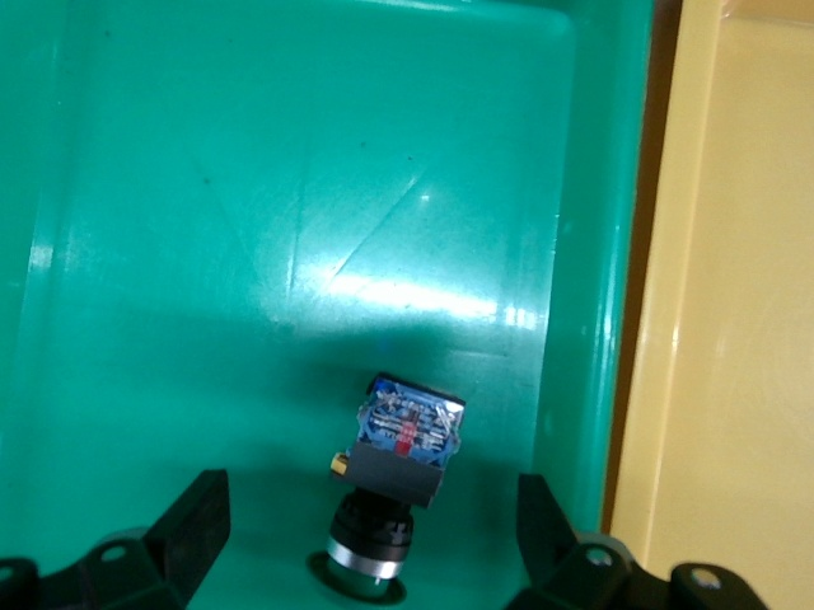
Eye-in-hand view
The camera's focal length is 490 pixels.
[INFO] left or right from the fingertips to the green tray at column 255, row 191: left
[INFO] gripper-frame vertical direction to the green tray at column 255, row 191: up
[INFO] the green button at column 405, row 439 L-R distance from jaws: right: 0.9 centimeters
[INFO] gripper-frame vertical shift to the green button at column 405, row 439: up: 1.2 centimeters
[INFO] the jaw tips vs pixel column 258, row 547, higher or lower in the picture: higher
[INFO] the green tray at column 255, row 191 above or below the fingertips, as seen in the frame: above
